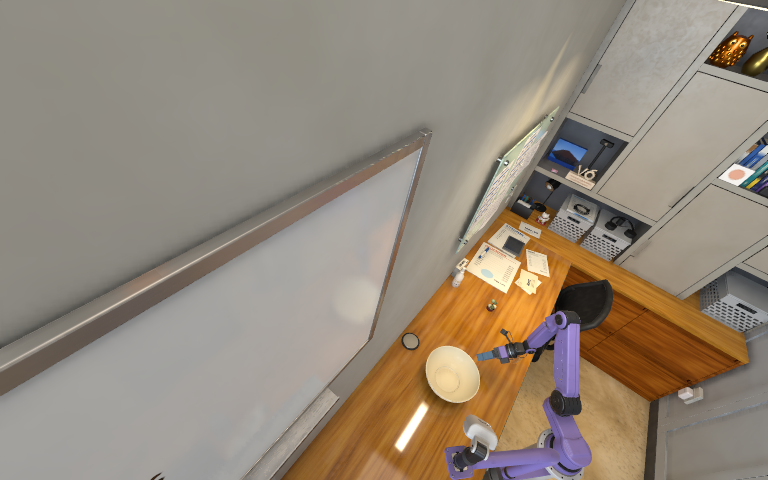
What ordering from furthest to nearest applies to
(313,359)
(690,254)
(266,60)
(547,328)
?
(690,254), (547,328), (313,359), (266,60)

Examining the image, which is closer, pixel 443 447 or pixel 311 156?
pixel 311 156

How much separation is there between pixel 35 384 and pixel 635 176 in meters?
2.523

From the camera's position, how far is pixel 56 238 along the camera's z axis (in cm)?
17.6

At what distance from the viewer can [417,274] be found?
1081mm

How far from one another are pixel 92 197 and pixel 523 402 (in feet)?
8.643

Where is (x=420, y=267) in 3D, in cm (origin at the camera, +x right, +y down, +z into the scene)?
(12.6, 9.5, 105.6)

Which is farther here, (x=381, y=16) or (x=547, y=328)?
(x=547, y=328)

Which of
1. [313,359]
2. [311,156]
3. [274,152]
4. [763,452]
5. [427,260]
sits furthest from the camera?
[763,452]

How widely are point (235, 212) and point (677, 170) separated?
2.396 meters

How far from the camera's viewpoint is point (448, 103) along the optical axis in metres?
0.506

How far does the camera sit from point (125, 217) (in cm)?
19.9

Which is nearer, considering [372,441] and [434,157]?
[434,157]

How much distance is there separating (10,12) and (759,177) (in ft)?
8.549

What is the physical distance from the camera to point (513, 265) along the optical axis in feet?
6.734

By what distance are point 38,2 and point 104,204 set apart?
0.329 ft

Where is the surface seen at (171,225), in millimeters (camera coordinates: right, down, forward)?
(-158, -11, 228)

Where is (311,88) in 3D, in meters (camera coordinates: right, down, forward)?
(-0.062, -0.130, 0.264)

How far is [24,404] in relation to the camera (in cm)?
20.2

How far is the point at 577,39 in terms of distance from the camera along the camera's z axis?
3.583 ft

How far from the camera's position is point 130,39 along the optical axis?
0.509ft

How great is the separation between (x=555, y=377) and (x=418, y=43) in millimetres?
1238

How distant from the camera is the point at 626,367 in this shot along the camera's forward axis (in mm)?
2338
